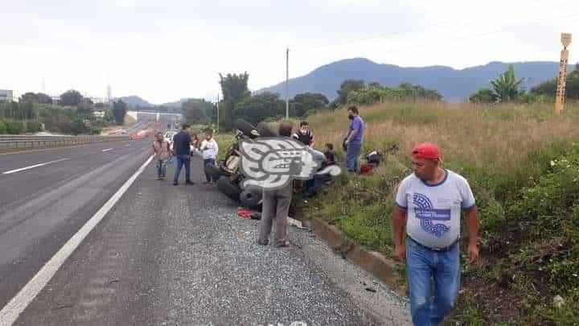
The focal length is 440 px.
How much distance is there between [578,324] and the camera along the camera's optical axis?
10.5 feet

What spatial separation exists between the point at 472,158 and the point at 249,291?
4.36 metres

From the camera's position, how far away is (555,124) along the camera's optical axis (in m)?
7.98

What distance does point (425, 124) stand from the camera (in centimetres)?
1377

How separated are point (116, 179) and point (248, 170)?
7174 mm

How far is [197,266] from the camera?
5.35 metres

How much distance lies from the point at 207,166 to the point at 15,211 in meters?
4.59

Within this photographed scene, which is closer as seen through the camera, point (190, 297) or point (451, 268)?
point (451, 268)

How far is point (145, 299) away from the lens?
4340 mm

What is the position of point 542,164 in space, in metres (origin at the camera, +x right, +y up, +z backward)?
(3.31, -0.02, -5.71)

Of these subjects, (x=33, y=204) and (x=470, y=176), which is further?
(x=33, y=204)

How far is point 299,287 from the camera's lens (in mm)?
4746

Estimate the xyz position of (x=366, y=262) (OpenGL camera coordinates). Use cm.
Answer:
(99, -127, -561)

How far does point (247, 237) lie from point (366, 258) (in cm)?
205

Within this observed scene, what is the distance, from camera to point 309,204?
8664mm

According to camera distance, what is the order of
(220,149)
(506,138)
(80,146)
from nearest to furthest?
(506,138) → (220,149) → (80,146)

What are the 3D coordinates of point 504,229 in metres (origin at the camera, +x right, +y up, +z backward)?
(2.41, -0.75, -4.89)

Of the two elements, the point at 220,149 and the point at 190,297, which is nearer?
the point at 190,297

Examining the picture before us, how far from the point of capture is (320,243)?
22.3ft

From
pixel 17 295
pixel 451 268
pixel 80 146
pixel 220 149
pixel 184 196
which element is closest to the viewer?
pixel 451 268

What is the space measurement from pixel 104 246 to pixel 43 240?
102 cm

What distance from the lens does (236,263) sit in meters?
5.50

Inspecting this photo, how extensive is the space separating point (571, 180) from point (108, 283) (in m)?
5.07
